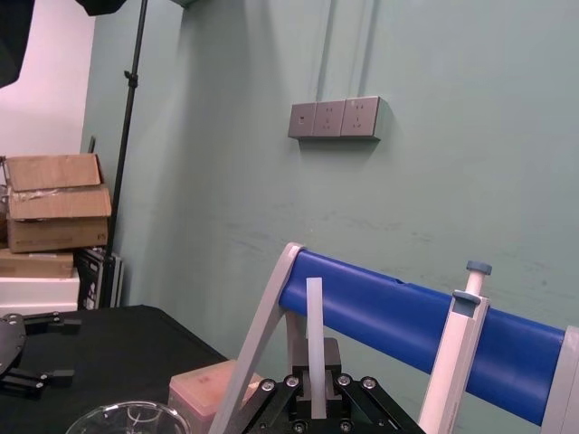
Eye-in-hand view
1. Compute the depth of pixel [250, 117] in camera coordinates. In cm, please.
113.8
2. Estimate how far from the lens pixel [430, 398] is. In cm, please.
26.2
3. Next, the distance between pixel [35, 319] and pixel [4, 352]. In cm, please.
5.8
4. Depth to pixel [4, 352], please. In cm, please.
36.5
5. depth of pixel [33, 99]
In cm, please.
222.9
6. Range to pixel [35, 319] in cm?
41.9
